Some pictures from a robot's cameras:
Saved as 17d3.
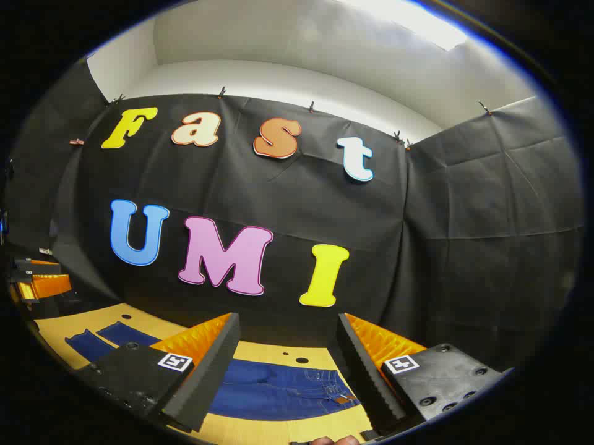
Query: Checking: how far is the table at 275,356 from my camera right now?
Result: Approx. 62.1 cm
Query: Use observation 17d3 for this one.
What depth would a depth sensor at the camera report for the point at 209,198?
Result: Approx. 69.1 cm
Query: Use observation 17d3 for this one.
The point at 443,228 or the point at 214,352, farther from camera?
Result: The point at 443,228
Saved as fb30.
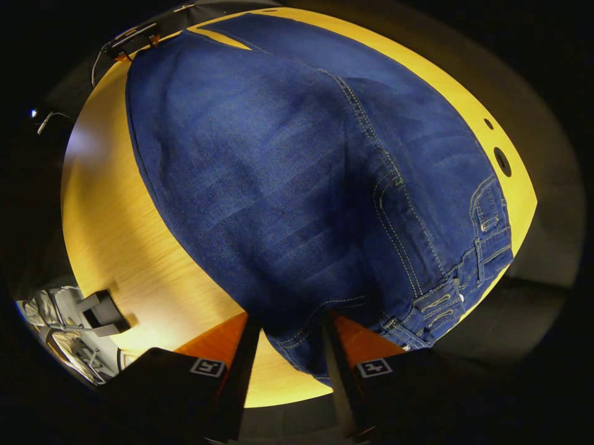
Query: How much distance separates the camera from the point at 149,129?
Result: Approx. 11.5 cm
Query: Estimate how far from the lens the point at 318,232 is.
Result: Approx. 12.7 cm
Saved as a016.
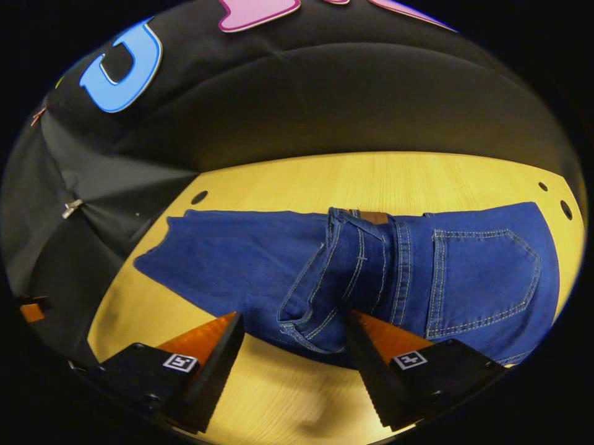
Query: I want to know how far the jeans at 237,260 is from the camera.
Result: Approx. 25.9 cm
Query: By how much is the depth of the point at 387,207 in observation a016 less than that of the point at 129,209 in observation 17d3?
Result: 35.7 cm
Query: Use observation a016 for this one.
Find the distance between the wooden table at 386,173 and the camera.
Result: Approx. 29.7 cm
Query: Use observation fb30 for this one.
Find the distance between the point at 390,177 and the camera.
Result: Approx. 12.9 cm
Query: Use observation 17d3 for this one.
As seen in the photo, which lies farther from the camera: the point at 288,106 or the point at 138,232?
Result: The point at 288,106
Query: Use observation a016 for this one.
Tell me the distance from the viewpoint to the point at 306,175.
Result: Approx. 36.9 cm
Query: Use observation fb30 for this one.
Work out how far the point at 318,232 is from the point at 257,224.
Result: Approx. 4.0 cm
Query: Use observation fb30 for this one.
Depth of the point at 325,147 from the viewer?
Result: Approx. 12.7 cm
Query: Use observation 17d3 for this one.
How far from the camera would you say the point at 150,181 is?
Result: Approx. 64.9 cm
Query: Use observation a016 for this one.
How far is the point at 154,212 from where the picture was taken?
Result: Approx. 74.8 cm
